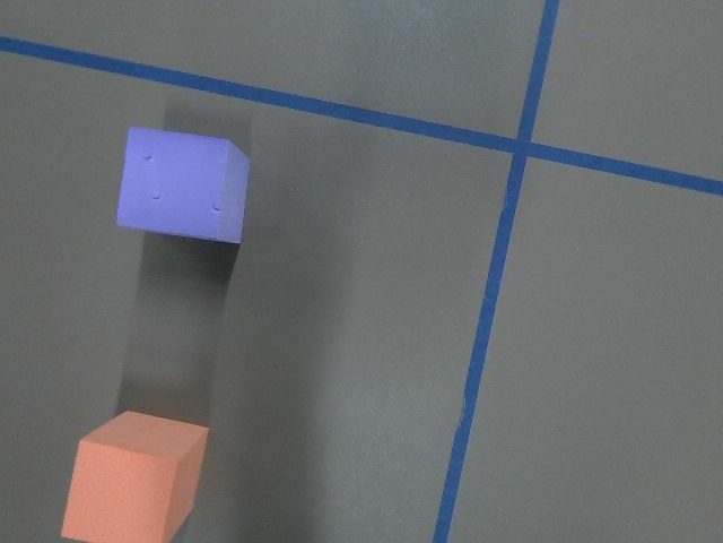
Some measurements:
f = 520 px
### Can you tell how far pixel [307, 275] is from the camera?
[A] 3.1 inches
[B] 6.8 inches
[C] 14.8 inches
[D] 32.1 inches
[C] 14.8 inches

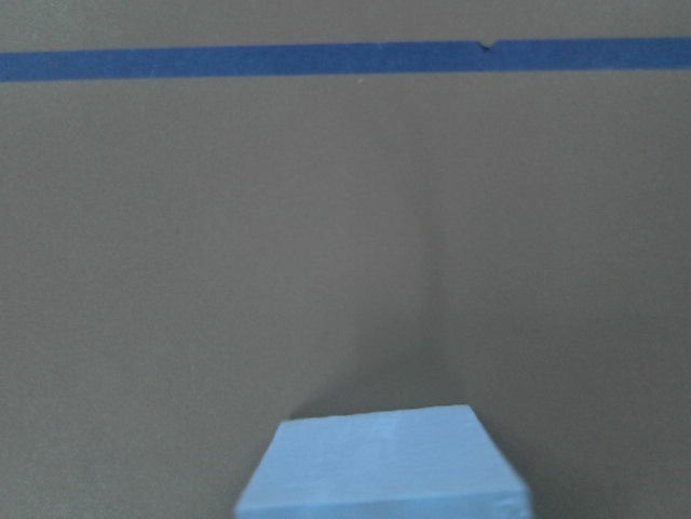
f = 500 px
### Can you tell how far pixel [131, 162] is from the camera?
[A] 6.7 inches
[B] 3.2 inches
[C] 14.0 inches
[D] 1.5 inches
[A] 6.7 inches

